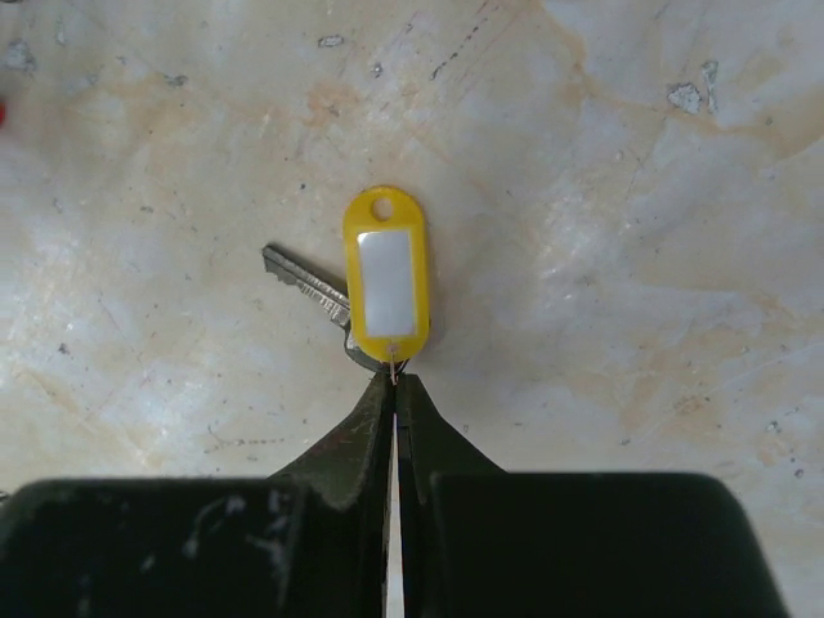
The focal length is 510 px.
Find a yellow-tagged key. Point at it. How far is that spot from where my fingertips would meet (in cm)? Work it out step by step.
Where the fingertips would meet: pixel (399, 381), depth ≈ 14.9 cm
Yellow-tagged key: pixel (384, 228), depth ≈ 13.5 cm
Forward = object depth - fingertip depth = 13.5 - 14.9 = -1.4 cm
Right of the fingertips ≈ -0.4 cm
Down from the fingertips ≈ -4.3 cm
Distance = √(forward² + right² + down²) = √((-1.4)² + (-0.4)² + (-4.3)²) = 4.5 cm
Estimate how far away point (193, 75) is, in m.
0.129
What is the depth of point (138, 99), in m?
0.133
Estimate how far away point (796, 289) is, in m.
0.133
